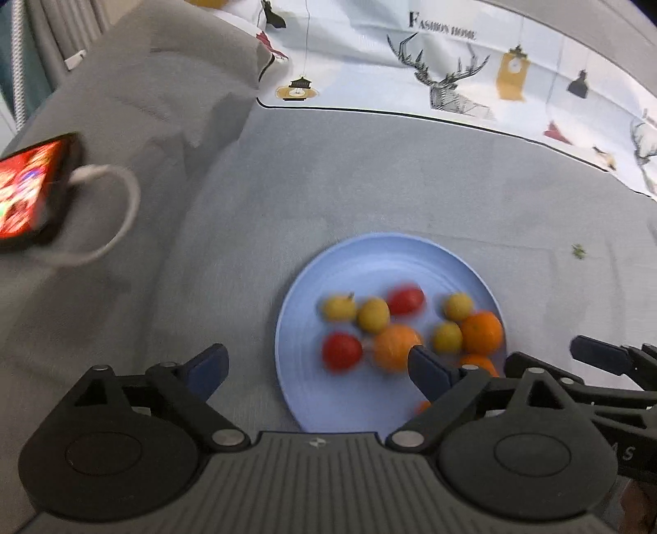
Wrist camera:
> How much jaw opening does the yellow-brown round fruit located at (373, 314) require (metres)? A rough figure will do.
0.03 m
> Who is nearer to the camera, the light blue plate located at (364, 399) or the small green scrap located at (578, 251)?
the light blue plate
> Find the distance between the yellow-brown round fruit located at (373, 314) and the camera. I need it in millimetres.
235 mm
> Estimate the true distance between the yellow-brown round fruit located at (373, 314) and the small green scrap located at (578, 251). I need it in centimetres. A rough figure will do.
31 cm
